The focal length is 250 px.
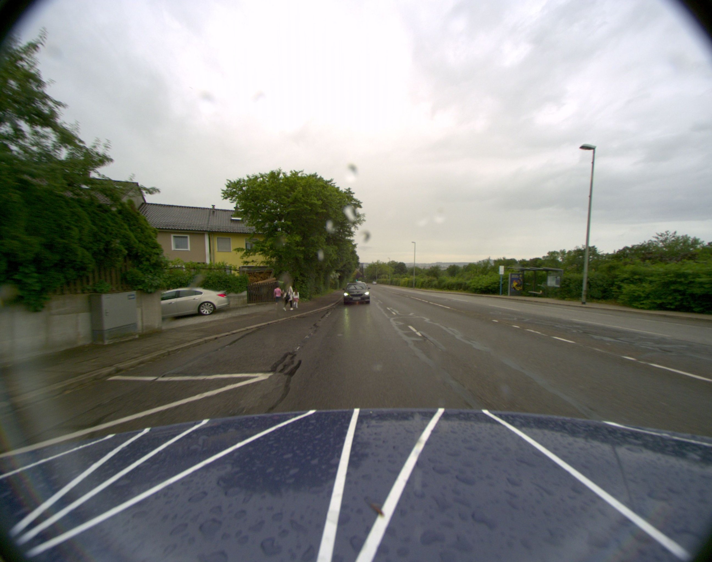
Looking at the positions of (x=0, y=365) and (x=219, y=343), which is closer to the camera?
(x=0, y=365)

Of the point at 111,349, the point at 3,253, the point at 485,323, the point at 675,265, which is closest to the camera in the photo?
the point at 3,253

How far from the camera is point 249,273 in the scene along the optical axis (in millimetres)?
16540

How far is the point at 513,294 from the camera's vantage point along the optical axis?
25362mm

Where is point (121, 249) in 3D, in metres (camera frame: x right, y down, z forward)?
(-5.95, -0.87, 6.31)

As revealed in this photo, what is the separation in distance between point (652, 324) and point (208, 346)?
16421 millimetres

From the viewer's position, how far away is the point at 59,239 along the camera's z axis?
15.8 feet

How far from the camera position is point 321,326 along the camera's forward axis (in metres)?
9.67

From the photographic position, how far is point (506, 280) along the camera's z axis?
89.5 feet

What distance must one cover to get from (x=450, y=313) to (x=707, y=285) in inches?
427

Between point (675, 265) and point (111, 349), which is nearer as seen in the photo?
point (111, 349)

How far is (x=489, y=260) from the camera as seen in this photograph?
37.5 metres

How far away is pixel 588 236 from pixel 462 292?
19078 mm

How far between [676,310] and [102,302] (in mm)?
23082

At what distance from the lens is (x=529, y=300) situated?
71.8 ft

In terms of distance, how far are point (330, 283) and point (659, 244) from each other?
91610mm

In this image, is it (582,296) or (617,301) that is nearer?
(617,301)

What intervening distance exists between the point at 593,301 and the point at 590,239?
15.9 feet

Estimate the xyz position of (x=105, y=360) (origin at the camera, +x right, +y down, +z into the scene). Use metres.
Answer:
(-5.28, 1.61, 5.25)

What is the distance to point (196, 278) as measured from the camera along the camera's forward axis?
45.1ft

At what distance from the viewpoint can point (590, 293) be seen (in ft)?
60.1

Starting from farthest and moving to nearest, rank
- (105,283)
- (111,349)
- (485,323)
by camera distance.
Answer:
(485,323), (105,283), (111,349)

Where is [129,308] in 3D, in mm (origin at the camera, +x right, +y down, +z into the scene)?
(-5856, 628, 6425)
